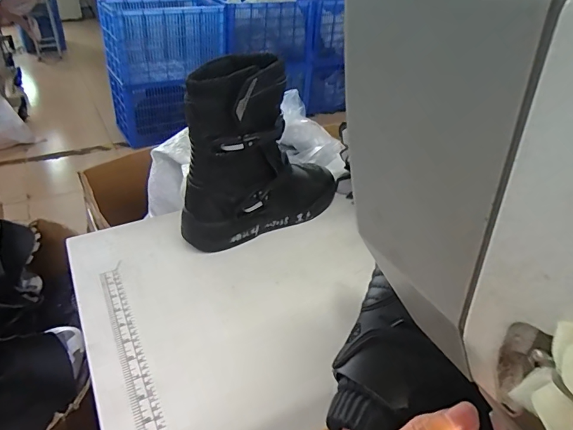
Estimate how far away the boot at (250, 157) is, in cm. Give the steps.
Opposite edges: (241, 54), (241, 244)
Real span: about 29.6 cm
Apparent span = 244 - 54 = 190 px
Focal length: about 410 px
Distance = focal length * real span / apparent span = 410 * 29.6 / 190 = 63.9 cm
